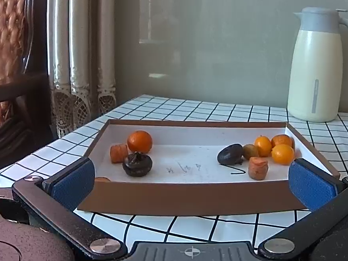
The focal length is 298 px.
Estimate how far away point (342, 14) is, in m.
0.734
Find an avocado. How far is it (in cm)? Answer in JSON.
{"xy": [229, 154], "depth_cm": 46.0}
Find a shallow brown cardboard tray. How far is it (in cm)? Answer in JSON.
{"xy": [192, 198], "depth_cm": 32.9}
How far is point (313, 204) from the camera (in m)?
0.107
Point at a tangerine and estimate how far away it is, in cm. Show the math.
Pixel: (139, 141)
Endpoints: (126, 142), (152, 142)
Size in pixels = 152 − 126 = 26 px
True size ≈ 4.4 cm
Depth = focal length × true size / size in pixels = 298 × 4.4 / 26 = 50.4 cm
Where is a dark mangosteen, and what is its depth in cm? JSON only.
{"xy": [136, 164], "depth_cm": 41.5}
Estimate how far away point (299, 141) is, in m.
0.472
